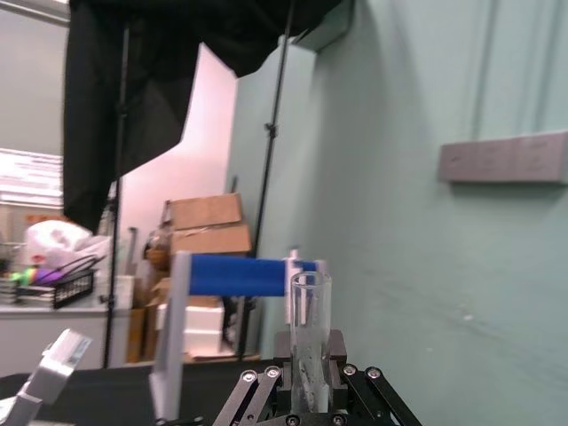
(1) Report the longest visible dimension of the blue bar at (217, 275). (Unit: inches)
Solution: 6.9
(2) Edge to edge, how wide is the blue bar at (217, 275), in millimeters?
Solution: 68
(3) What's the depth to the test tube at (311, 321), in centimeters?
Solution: 14.8
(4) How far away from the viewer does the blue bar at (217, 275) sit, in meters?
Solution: 0.615
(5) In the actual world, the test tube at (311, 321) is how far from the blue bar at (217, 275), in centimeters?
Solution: 48.8
